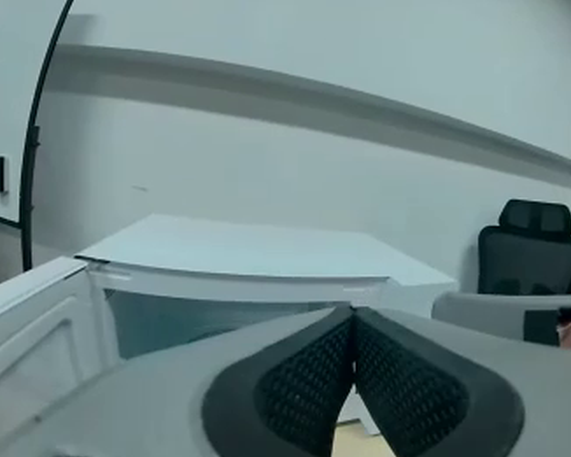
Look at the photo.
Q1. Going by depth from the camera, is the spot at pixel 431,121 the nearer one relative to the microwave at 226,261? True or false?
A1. false

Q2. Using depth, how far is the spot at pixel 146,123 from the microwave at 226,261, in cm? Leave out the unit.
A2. 92.5

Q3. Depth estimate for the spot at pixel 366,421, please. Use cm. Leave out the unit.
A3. 35.6

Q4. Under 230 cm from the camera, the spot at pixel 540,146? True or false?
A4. true

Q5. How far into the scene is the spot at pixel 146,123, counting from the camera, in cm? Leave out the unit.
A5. 96.9

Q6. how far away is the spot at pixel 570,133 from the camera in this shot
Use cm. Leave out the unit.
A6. 93.2

